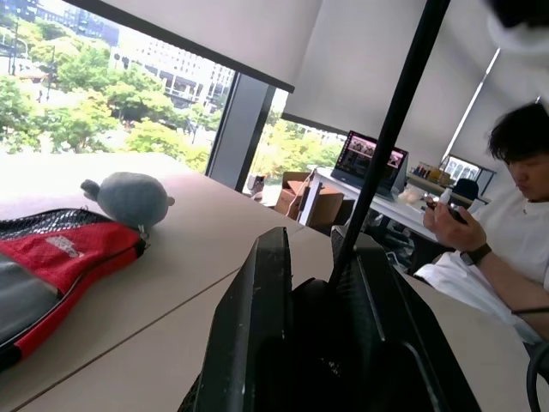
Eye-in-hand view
Of the pair the grey plush toy located at (129, 198) and point (151, 305), the one farther out is the grey plush toy located at (129, 198).
The distance between the lens and the person located at (515, 206) is ninety-five centimetres.
The distance from the camera to point (66, 366) is twenty-three centimetres.
The nearer to the camera, of point (334, 176) and point (145, 222), is point (145, 222).
From the viewpoint of this photo, point (279, 39) is one hundred ten centimetres away.
Of the pair point (26, 363) and point (79, 305), the one farther out is point (79, 305).
